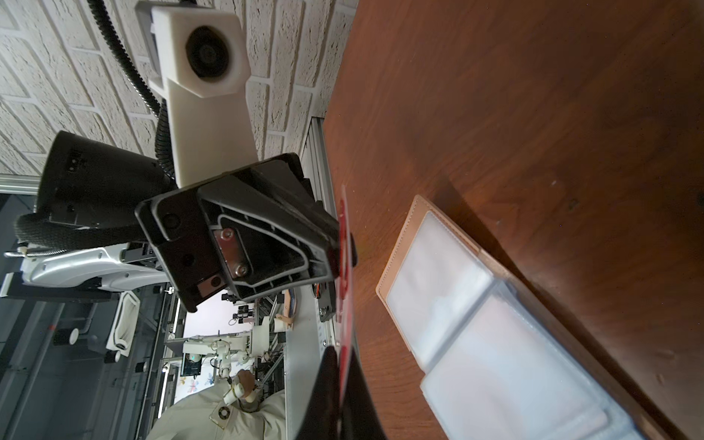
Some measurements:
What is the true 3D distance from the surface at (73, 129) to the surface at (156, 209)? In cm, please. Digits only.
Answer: 61.5
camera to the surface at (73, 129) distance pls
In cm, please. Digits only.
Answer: 49.0
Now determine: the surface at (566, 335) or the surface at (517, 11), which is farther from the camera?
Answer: surface at (517, 11)
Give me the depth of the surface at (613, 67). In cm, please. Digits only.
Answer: 10.4
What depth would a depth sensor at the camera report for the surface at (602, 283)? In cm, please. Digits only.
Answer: 10.6
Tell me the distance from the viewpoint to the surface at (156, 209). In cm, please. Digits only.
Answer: 13.3
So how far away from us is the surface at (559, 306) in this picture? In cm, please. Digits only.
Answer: 12.0
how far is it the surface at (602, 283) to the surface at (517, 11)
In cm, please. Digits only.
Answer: 13.4
